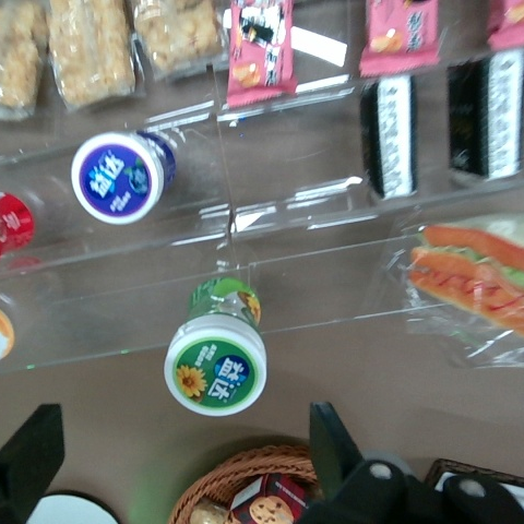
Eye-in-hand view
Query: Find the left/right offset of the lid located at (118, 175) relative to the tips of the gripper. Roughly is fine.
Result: Something like 5 centimeters to the left.
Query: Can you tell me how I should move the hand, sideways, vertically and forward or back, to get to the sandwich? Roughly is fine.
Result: 16 centimeters to the right, 4 centimeters up and 7 centimeters forward, relative to the hand.
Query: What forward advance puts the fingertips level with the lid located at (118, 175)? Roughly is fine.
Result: Close to 11 centimeters.
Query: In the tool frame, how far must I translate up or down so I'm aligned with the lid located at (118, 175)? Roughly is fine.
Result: In the gripper's own frame, the vertical correction needed to align with the lid located at (118, 175) is 9 centimeters up.
